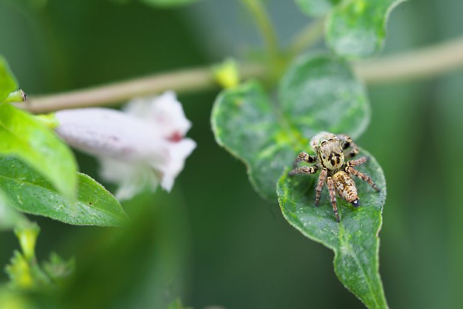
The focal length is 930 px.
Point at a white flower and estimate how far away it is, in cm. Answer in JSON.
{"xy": [132, 141], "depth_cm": 8.1}
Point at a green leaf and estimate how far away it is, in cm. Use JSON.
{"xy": [290, 117], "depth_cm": 8.6}
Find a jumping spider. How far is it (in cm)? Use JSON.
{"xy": [334, 168], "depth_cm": 7.5}
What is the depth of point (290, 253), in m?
0.11
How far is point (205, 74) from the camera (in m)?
0.09
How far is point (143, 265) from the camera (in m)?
0.08
